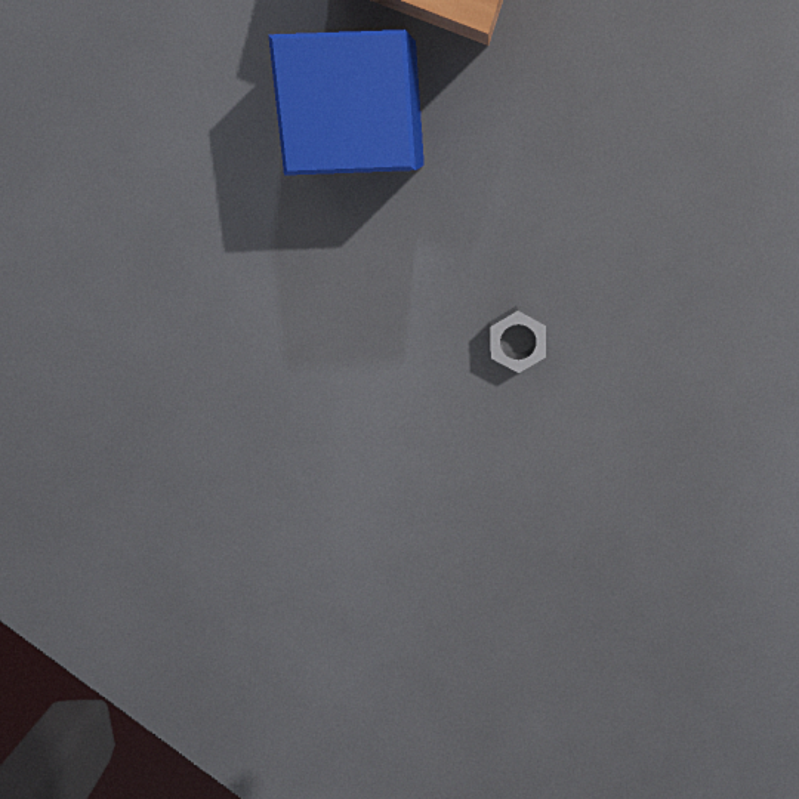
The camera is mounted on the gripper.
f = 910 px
1. Work out how the tool tip must move in its own frame to touch the block @ (346,101). Answer in cm.
5.0 centimetres to the left, 5.9 centimetres up and 15.4 centimetres forward in the gripper frame.
2. is it lined up with point (617,79) within 4 centimetres or not
No
3. How far forward until the jaws are level with the nut @ (521,357) (cm)?
Still 18.0 centimetres.
4. Is point (679,247) beyond where the jaws end up after a 30 centimetres advance along their pointing direction?
No
5. How much lateral travel brings the tool tip in line with the nut @ (521,357) (cm)?
Probably 0.8 centimetres to the left.
6. How far must the arm move sideways so the gripper is aligned with point (679,247) (cm)?
3.8 centimetres to the right.
7. How far in front of the tool tip does point (617,79) sit along the gripper's axis, ignoring sideways offset (cm)?
Roughly 18.8 centimetres ahead of the tips.
8. How far up or down in the gripper frame must the TCP shift to be aligned with point (679,247) (cm)?
You need 1.8 centimetres up.
